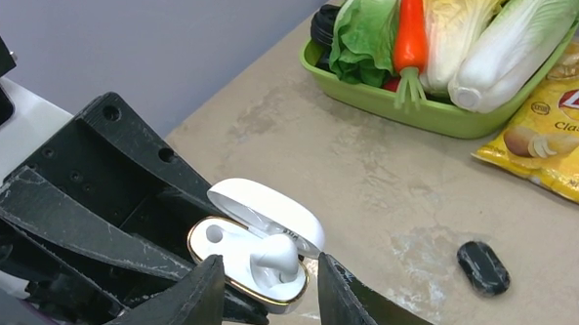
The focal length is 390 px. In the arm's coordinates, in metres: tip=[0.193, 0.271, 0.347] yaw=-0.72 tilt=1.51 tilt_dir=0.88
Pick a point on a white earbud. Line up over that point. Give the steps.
White earbud: at (273, 263)
Going straight down, the gripper lands at: (270, 261)
Gap right in the picture: about 0.002 m
Gap up in the picture: about -0.002 m
Picture right, in the arm's axes = (cos(yaw), sin(yaw)) = (cos(-0.72), sin(-0.72)) = (0.752, -0.659)
Picture up, in the arm's axes = (-sin(yaw), cos(yaw)) = (0.659, 0.752)
Move = gap right * picture right + gap up * picture up = 0.002 * (0.752, -0.659) + (-0.002) * (0.659, 0.752) = (0.000, -0.003) m
Target = tip + move = (0.193, 0.271) + (0.000, -0.003) = (0.193, 0.268) m
Distance to move = sqrt(0.000^2 + (-0.003)^2) = 0.003 m
Lined up before moving (within 0.02 m)? 0.003 < 0.02, so yes
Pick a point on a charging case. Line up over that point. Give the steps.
Charging case: at (259, 210)
Going straight down, the gripper lands at: (270, 261)
Gap right in the picture: about 0.000 m
Gap up in the picture: about 0.016 m
Picture right, in the arm's axes = (cos(yaw), sin(yaw)) = (cos(-0.72), sin(-0.72)) = (0.752, -0.659)
Picture up, in the arm's axes = (-sin(yaw), cos(yaw)) = (0.659, 0.752)
Move = gap right * picture right + gap up * picture up = 0.000 * (0.752, -0.659) + 0.016 * (0.659, 0.752) = (0.011, 0.012) m
Target = tip + move = (0.193, 0.271) + (0.011, 0.012) = (0.204, 0.283) m
Distance to move = sqrt(0.011^2 + 0.012^2) = 0.016 m
Lined up before moving (within 0.02 m)? 0.016 < 0.02, so yes
